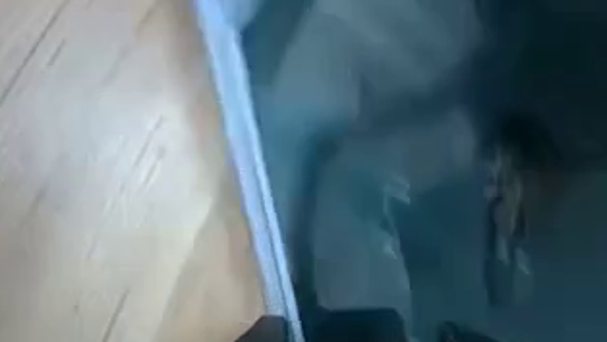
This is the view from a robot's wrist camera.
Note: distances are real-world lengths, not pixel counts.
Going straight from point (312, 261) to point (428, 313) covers 3 cm.
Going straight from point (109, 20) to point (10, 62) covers 2 cm.
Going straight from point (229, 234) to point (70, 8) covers 5 cm.
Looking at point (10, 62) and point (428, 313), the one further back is point (428, 313).
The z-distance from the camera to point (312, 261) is 11 cm.
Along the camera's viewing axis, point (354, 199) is 12 cm out.
